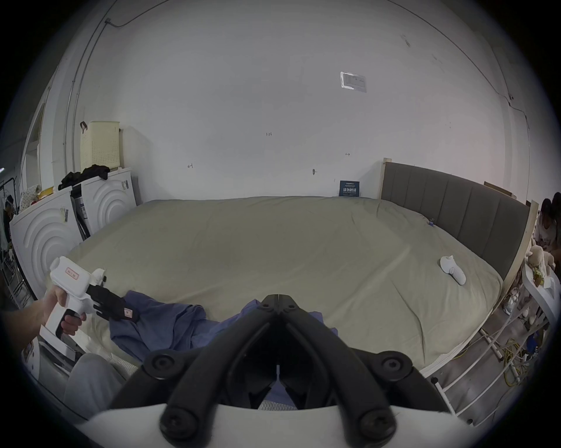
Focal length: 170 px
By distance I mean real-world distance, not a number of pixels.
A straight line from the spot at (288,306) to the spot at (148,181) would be 169 cm long.
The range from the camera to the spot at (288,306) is 9 cm.
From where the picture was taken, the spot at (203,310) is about 28 cm away.
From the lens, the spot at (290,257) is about 49 cm away.
